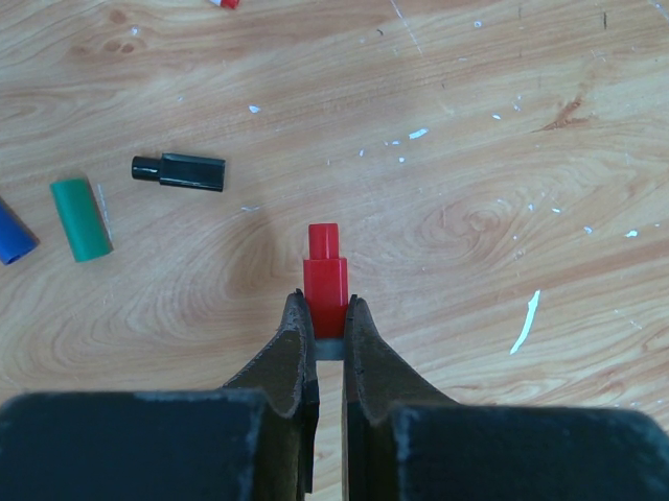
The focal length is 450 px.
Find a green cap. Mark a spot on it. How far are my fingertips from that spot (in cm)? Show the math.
Where the fingertips would meet: pixel (333, 307), depth ≈ 14.9 cm
Green cap: pixel (72, 193), depth ≈ 16.4 cm
Forward = object depth - fingertip depth = 16.4 - 14.9 = 1.5 cm
Right of the fingertips ≈ -9.5 cm
Down from the fingertips ≈ -4.0 cm
Straight-line distance = √(forward² + right² + down²) = √(1.5² + (-9.5)² + (-4.0)²) = 10.4 cm
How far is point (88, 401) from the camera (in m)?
0.034
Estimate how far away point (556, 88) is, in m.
0.207
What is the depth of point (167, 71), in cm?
17.2
